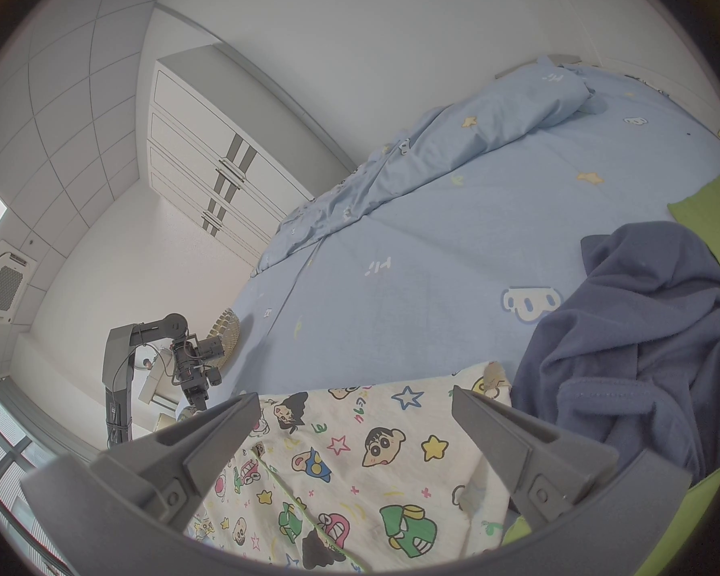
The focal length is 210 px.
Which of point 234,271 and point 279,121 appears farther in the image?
point 234,271

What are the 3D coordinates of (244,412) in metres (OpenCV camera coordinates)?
(-0.049, 0.054, 0.074)

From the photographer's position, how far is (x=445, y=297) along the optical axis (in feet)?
0.72

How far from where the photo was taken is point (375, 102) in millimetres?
1078

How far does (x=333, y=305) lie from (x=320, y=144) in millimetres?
1539

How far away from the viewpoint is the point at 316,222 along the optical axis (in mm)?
683

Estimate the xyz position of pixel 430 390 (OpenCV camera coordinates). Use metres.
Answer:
(0.061, 0.087, 0.164)

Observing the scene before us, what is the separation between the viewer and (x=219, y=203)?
154.1 cm

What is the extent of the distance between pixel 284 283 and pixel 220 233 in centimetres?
190.0

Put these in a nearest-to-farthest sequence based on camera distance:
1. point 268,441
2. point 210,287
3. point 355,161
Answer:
point 268,441, point 355,161, point 210,287

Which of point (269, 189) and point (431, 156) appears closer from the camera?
point (431, 156)

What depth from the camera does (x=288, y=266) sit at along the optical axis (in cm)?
74.2

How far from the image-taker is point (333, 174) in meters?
1.42

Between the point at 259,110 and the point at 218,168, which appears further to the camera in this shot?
the point at 218,168

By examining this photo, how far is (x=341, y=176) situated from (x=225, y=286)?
2.00 metres

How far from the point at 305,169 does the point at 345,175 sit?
36.7 cm

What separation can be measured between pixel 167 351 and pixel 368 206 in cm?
338.5

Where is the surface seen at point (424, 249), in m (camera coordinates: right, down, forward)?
(0.091, -0.054, 0.288)

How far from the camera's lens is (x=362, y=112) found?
1156mm

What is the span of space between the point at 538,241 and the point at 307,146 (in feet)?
5.12

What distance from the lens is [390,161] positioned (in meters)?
0.48

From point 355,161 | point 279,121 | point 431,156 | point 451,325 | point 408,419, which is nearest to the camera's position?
point 408,419

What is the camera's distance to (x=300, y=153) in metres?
1.23
